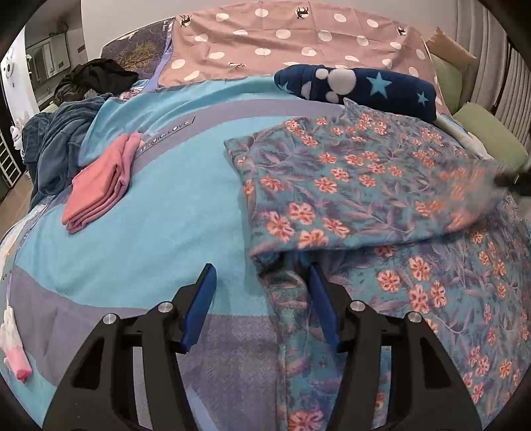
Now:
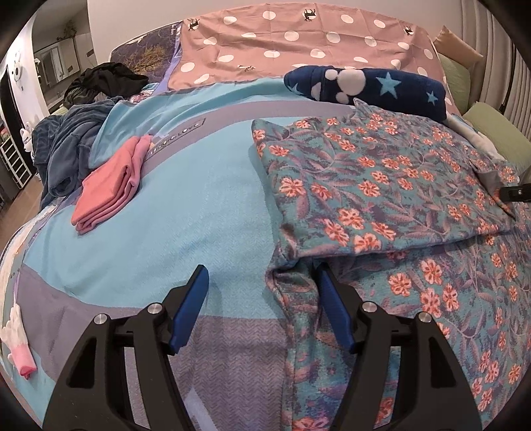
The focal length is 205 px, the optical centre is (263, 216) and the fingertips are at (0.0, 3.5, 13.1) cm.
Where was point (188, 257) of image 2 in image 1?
[181, 256]
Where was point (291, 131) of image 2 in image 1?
[280, 132]
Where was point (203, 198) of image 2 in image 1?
[193, 200]
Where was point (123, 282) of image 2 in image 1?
[116, 282]
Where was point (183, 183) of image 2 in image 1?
[172, 184]
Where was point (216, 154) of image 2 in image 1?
[206, 155]
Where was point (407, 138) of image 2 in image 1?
[396, 138]
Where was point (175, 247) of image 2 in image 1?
[168, 246]
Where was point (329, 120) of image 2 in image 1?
[319, 120]
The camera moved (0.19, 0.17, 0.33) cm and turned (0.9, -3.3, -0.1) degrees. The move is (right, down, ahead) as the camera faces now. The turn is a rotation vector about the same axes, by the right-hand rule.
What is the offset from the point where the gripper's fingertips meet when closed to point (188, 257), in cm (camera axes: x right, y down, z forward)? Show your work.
Same point in image 1: (181, 256)
Lens distortion: small
Without the rotation = (181, 256) rotated by (-0.9, 3.3, 0.1) degrees = (194, 258)
Disparity in x = 194 - 188 = 6 px, too small to triangulate
Depth ≈ 13.9 cm
Right of the camera ≈ -5.4 cm
Down from the camera ≈ 3.0 cm
From the fingertips = (right, down, depth) - fingertips = (-5.4, 3.0, 13.9) - (0.0, 3.5, 13.1) = (-5.4, -0.5, 0.8) cm
Between the fingers? no
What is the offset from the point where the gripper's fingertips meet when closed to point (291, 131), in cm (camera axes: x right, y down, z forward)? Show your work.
Same point in image 1: (280, 132)
Lens distortion: small
Without the rotation = (280, 132) rotated by (-0.9, 3.3, 0.1) degrees = (292, 135)
Disparity in y = 135 - 131 = 4 px, too small to triangulate
Depth ≈ 20.8 cm
Right of the camera ≈ 3.1 cm
Down from the camera ≈ -9.3 cm
From the fingertips = (right, down, depth) - fingertips = (3.1, -9.3, 20.8) - (0.0, 3.5, 13.1) = (3.1, -12.8, 7.7) cm
Between the fingers? no
